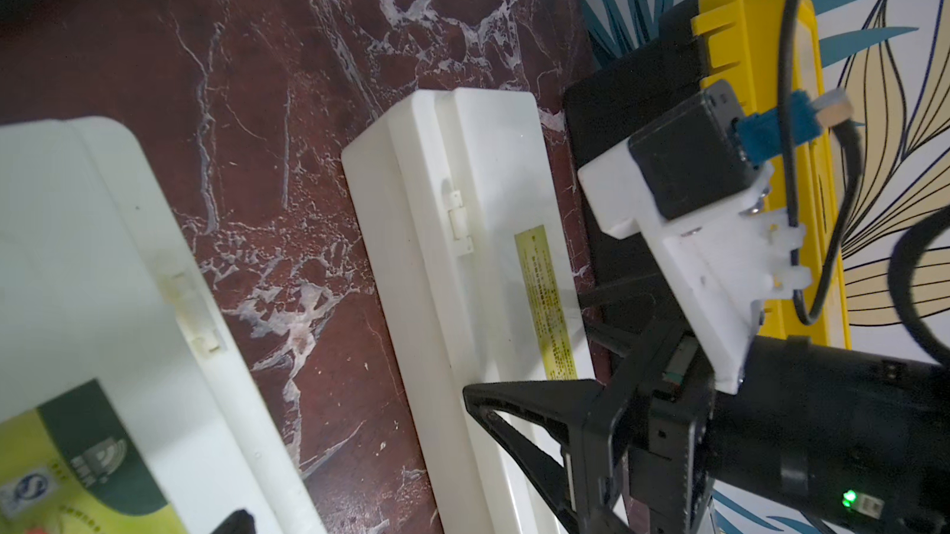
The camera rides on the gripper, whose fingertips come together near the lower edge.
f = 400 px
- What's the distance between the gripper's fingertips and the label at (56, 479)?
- 9.1 cm
